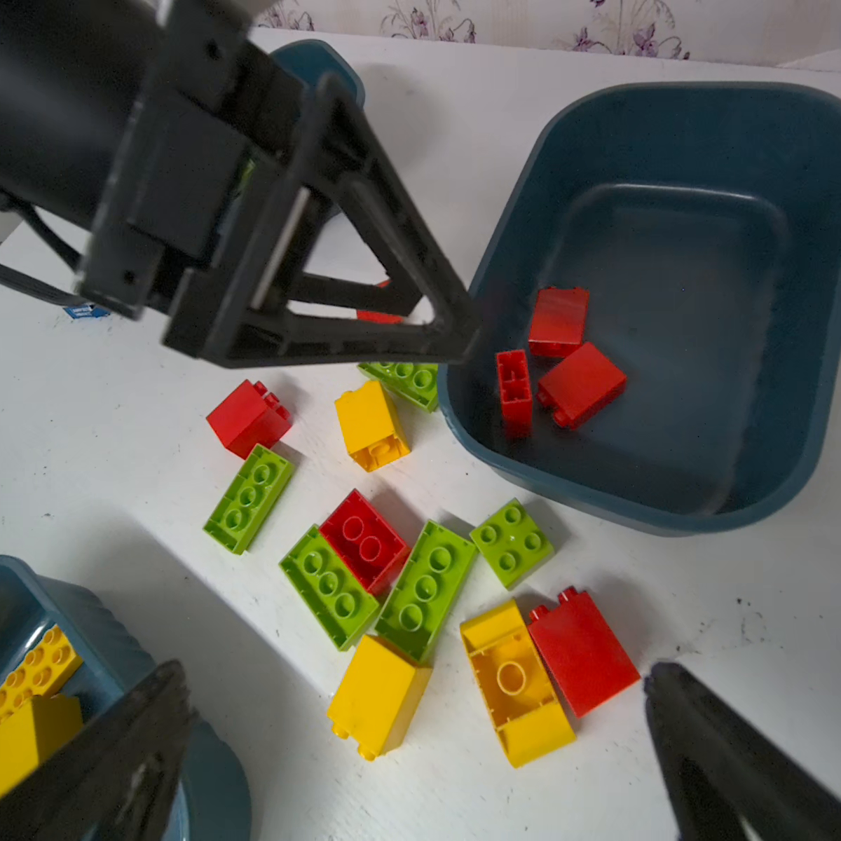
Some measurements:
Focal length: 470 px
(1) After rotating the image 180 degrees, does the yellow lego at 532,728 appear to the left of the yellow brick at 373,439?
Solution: yes
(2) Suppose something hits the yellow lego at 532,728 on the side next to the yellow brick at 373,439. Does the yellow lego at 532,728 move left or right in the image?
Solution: right
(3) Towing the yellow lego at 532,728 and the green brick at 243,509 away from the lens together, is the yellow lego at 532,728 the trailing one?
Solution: yes
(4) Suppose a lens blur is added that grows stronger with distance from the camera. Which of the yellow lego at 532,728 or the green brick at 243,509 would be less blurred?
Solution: the yellow lego
